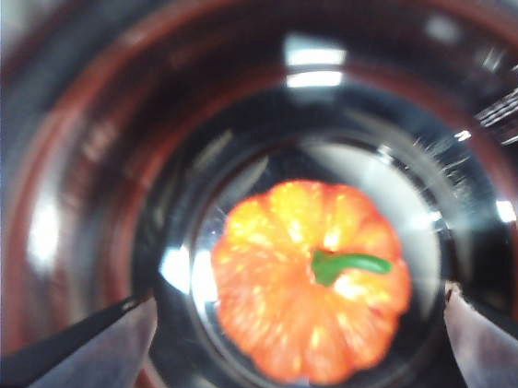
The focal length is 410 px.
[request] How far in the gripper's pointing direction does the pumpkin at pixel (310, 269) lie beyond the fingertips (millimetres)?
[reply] 14 mm.
